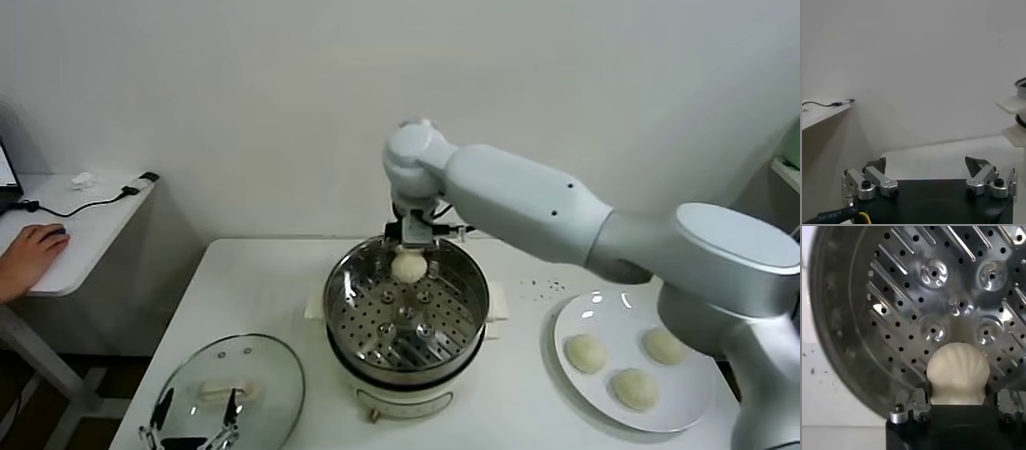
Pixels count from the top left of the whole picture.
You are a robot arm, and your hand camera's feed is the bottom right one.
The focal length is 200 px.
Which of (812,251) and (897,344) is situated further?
(897,344)

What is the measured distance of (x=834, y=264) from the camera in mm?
209

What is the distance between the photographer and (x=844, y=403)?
1.633 feet

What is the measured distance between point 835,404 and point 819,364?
0.104 meters

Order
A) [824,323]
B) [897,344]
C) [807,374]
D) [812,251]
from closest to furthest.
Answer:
1. [812,251]
2. [824,323]
3. [897,344]
4. [807,374]

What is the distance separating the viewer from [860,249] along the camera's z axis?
0.720ft

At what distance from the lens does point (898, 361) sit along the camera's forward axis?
0.902ft

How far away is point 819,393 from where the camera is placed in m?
0.497

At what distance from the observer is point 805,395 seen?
19.86 inches

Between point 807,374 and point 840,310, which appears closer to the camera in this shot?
point 840,310

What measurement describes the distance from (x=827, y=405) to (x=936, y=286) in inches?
16.53

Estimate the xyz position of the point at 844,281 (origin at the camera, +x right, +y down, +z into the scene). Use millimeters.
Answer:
(-71, -59, 224)

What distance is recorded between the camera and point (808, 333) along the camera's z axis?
0.737ft

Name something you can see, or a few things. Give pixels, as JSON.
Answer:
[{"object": "baozi", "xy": [958, 373]}, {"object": "tray", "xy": [959, 305]}]

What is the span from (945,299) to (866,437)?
41.5 centimetres

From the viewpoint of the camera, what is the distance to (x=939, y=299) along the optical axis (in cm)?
23.0

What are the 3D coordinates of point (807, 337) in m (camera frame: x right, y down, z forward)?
(-0.108, 0.000, 0.227)

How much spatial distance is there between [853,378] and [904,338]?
75mm
